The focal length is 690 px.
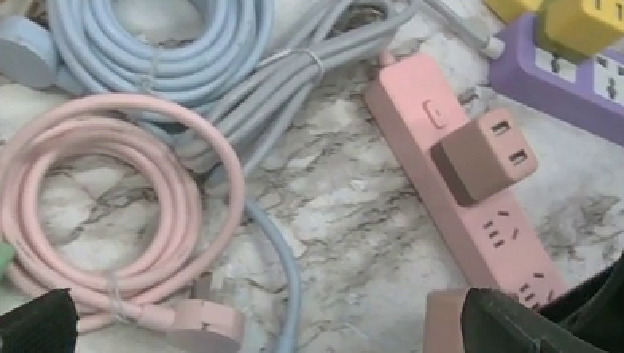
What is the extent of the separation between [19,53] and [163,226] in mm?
104

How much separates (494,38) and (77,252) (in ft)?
0.992

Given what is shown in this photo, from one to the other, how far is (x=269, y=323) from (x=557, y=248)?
21.0 cm

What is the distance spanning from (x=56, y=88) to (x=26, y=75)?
1.9cm

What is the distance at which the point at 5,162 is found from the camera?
0.296m

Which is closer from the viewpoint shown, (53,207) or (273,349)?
(53,207)

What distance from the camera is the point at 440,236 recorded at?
16.49 inches

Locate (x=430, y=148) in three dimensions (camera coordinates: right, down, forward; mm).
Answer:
(68, -16, 402)

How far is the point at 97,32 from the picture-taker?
1.082 ft

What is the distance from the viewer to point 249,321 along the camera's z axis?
353 mm

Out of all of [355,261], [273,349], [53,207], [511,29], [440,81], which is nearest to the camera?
[53,207]

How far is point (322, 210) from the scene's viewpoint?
392 mm

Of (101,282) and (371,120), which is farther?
(371,120)

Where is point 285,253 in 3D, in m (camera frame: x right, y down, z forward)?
(-0.014, 0.040, 0.358)

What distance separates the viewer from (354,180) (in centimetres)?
40.7

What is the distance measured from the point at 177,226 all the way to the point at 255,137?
0.190 feet

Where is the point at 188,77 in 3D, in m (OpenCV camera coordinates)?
(-0.061, -0.049, 0.344)

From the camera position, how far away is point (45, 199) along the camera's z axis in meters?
0.332

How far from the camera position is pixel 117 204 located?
1.132ft

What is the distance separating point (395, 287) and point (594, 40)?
0.673 ft

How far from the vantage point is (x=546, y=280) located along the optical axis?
406mm

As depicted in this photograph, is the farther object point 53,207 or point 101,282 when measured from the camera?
point 53,207

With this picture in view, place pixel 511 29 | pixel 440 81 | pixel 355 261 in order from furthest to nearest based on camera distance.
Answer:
1. pixel 511 29
2. pixel 440 81
3. pixel 355 261
